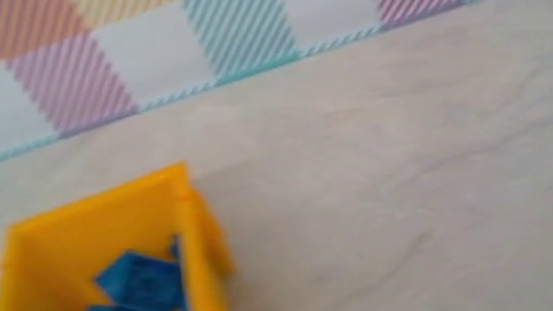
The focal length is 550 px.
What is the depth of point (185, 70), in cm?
54.3
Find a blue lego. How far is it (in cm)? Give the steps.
Location: (142, 283)
Endpoints: (134, 307), (148, 256)
Span in pixels = √((148 - 134)² + (307 - 256)²) = 53 px
Actual span ≈ 3.4 cm
Depth = focal length · actual span / span in pixels = 550 · 3.4 / 53 = 35.3 cm
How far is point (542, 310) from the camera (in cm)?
30.6
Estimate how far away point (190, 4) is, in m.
0.499
